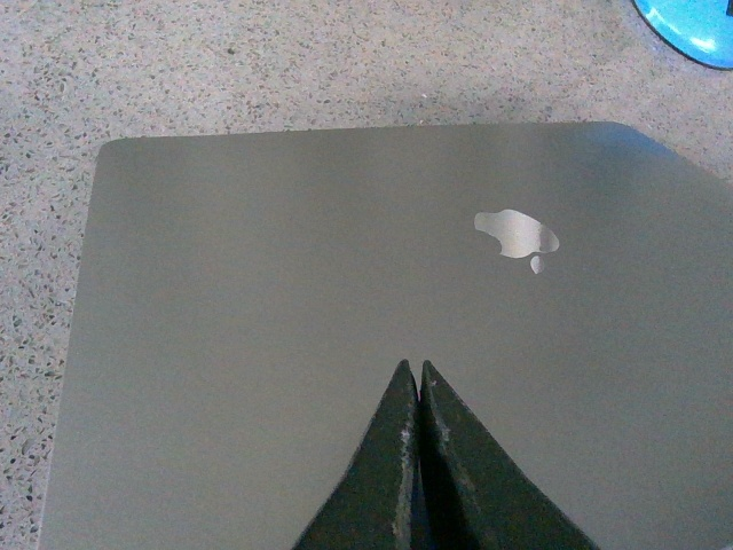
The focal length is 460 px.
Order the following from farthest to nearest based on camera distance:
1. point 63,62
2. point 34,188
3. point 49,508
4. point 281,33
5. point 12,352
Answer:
point 281,33, point 63,62, point 34,188, point 12,352, point 49,508

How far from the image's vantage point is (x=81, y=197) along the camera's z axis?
197mm

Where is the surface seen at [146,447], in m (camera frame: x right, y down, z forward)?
(-0.074, 0.056, 0.153)

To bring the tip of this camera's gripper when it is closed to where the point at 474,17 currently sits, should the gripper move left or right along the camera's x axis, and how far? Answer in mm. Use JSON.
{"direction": "right", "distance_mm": 67}

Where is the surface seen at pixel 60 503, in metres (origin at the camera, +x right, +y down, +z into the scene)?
(-0.099, 0.072, 0.147)

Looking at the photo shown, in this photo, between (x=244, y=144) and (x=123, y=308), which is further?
(x=244, y=144)

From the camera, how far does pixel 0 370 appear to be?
0.537 feet

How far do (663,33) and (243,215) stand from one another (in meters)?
0.389

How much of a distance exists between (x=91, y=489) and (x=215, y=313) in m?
0.070

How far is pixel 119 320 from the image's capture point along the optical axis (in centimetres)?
17.5

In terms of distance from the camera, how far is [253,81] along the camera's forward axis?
24.6 centimetres

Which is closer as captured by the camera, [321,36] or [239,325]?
[239,325]

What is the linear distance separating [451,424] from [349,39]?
0.265m

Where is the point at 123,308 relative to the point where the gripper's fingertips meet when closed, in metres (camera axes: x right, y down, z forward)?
(-0.104, -0.011, 0.075)

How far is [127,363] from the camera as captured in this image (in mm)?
168

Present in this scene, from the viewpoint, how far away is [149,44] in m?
0.236

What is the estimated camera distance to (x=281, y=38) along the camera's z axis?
0.860ft

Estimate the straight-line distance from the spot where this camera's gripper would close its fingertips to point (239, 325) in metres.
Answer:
0.088

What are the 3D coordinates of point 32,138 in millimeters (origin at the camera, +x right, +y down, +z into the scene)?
(-148, -64, 201)

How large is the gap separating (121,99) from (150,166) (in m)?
0.045

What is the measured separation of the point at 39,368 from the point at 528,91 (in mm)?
314

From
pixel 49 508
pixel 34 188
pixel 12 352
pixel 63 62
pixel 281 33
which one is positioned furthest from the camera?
pixel 281 33

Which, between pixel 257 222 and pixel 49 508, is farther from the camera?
pixel 257 222

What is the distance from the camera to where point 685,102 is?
0.357m

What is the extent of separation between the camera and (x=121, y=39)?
0.763 ft

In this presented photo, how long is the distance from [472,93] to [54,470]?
288 millimetres

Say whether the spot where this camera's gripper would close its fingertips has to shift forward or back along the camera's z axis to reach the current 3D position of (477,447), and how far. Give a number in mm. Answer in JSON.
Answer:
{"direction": "back", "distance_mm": 30}
